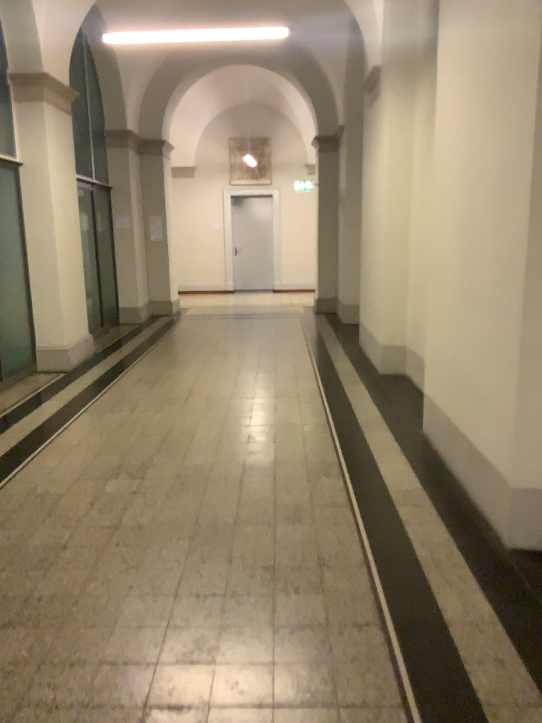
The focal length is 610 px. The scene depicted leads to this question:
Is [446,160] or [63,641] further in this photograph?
[446,160]

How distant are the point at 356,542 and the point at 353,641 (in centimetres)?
71

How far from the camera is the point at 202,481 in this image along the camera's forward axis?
3.61 m

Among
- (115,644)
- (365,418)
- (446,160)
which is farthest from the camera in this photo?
(365,418)

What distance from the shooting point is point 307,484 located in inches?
140

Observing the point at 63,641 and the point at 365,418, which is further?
the point at 365,418

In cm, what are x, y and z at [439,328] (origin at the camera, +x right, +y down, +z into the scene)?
(111, -22, 402)

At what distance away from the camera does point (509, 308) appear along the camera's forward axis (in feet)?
8.98

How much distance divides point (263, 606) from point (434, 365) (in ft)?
7.49

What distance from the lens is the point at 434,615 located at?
7.63 ft

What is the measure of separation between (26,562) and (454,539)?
6.46 ft

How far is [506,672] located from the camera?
2028 millimetres

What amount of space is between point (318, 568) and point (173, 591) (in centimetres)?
63

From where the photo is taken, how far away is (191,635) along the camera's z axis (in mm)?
2248

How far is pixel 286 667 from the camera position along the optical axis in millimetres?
2085

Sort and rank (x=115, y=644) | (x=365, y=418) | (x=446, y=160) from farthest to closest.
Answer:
(x=365, y=418)
(x=446, y=160)
(x=115, y=644)

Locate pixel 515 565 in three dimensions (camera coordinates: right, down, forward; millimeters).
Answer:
(1056, 883, 2662)

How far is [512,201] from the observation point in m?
2.69

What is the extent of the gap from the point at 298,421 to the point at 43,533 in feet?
7.26

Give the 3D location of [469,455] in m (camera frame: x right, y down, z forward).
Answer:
(1.09, 0.52, 3.37)

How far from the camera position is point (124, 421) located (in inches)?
188

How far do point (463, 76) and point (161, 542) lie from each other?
2.94m

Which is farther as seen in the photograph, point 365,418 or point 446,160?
point 365,418
